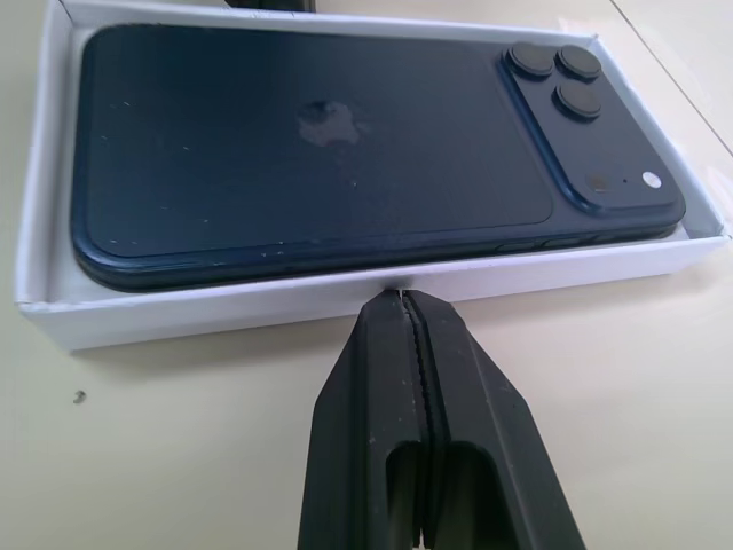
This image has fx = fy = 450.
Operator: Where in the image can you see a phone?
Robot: column 309, row 148
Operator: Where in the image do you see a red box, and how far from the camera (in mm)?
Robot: I can't find the red box in this picture.
